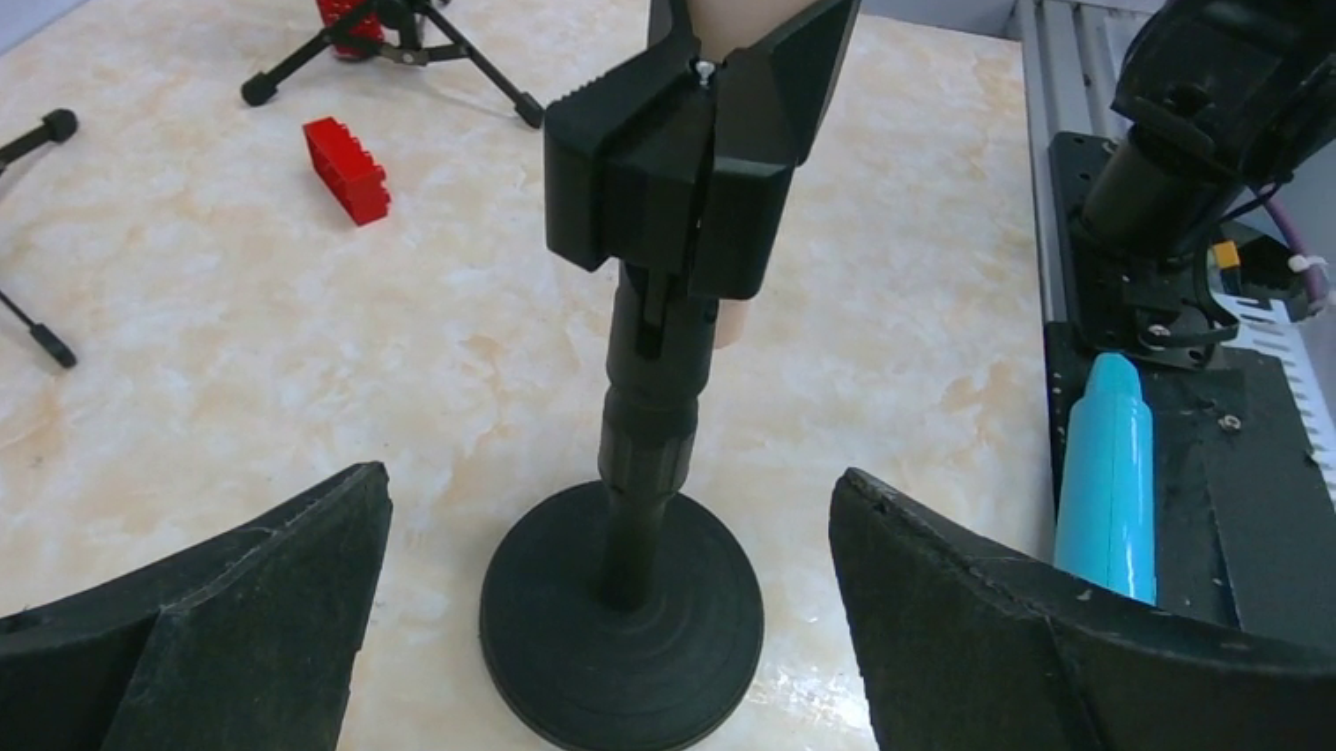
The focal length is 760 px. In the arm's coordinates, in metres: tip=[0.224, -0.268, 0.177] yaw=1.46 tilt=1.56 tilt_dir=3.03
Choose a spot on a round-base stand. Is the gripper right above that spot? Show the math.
Round-base stand: pixel (623, 681)
Where the gripper would land: (604, 723)
Error right in the image ≈ 0.007 m
Error up in the image ≈ 0.015 m
Image right, in the arm's axes = (cos(yaw), sin(yaw)) = (cos(1.46), sin(1.46)) = (0.111, 0.994)
Image up, in the arm's axes = (-sin(yaw), cos(yaw)) = (-0.994, 0.111)
Move = error right × image right + error up × image up = 0.007 × (0.111, 0.994) + 0.015 × (-0.994, 0.111) = (-0.014, 0.009) m
Target = tip + move = (0.224, -0.268) + (-0.014, 0.009) = (0.210, -0.259) m
Length of the move = √((-0.014)² + 0.009²) = 0.017 m
Lined up (within 0.02 m)? 0.017 < 0.02, so yes
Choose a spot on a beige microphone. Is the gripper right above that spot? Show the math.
Beige microphone: pixel (746, 0)
Where the gripper would land: (604, 723)
Error right in the image ≈ 0.028 m
Error up in the image ≈ 0.064 m
Image right, in the arm's axes = (cos(yaw), sin(yaw)) = (cos(1.46), sin(1.46)) = (0.111, 0.994)
Image up, in the arm's axes = (-sin(yaw), cos(yaw)) = (-0.994, 0.111)
Move = error right × image right + error up × image up = 0.028 × (0.111, 0.994) + 0.064 × (-0.994, 0.111) = (-0.061, 0.035) m
Target = tip + move = (0.224, -0.268) + (-0.061, 0.035) = (0.163, -0.233) m
Length of the move = √((-0.061)² + 0.035²) = 0.070 m
Lined up (within 0.02 m)? 0.070 ≥ 0.02, so no
